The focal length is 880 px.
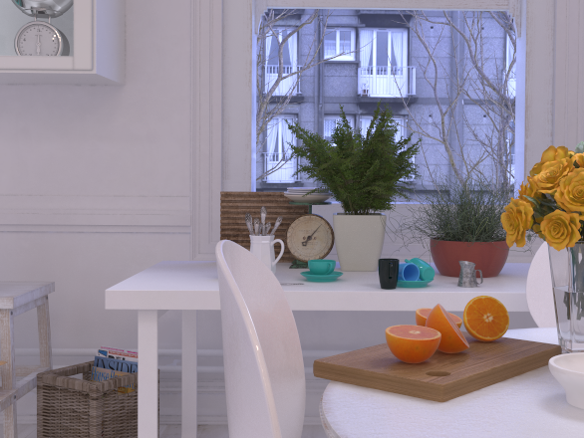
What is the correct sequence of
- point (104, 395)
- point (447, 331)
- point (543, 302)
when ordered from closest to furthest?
1. point (447, 331)
2. point (543, 302)
3. point (104, 395)

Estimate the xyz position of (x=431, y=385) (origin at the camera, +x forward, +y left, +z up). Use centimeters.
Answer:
(114, -18, -22)

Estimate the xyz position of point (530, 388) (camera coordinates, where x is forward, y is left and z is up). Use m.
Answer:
(1.20, -0.33, -0.23)

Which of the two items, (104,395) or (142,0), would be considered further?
(142,0)

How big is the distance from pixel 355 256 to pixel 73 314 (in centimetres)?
121

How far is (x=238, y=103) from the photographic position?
3300 millimetres

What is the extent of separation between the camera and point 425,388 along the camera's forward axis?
1149 mm

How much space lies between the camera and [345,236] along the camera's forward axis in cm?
268

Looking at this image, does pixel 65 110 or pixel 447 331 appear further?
pixel 65 110

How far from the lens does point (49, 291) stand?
3083 mm

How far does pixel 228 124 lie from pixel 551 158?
80.2 inches

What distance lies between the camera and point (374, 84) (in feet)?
21.5

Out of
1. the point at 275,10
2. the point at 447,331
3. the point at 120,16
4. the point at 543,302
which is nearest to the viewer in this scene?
the point at 447,331

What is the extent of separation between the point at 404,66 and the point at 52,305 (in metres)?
3.90

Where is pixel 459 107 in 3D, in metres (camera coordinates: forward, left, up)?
(6.52, -1.25, 0.84)

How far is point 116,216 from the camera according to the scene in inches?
129

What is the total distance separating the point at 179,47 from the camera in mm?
3264

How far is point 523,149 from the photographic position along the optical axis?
3.27m

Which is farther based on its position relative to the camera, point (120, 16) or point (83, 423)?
point (120, 16)

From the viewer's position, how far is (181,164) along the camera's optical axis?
10.8ft

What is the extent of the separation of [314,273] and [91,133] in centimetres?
124

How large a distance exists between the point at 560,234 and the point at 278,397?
48 cm

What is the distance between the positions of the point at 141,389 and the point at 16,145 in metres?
1.36
